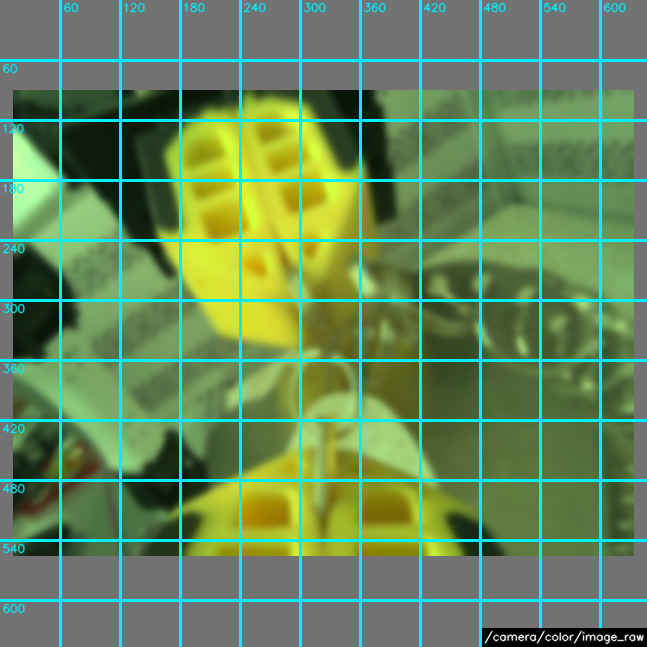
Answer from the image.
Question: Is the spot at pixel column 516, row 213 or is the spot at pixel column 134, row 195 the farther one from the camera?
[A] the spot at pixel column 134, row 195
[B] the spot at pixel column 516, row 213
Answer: [B] the spot at pixel column 516, row 213

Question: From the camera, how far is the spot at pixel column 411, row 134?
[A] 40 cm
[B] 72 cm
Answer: [B] 72 cm

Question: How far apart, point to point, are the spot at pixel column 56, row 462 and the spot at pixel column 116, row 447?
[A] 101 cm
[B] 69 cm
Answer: [B] 69 cm

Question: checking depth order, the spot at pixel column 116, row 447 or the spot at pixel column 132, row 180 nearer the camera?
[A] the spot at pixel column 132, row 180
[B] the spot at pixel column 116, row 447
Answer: [A] the spot at pixel column 132, row 180

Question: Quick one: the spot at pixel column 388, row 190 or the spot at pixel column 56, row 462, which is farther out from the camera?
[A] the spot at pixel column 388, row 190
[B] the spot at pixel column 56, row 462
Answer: [B] the spot at pixel column 56, row 462

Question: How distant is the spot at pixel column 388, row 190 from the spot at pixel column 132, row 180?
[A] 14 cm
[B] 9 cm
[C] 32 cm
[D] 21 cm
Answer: [B] 9 cm

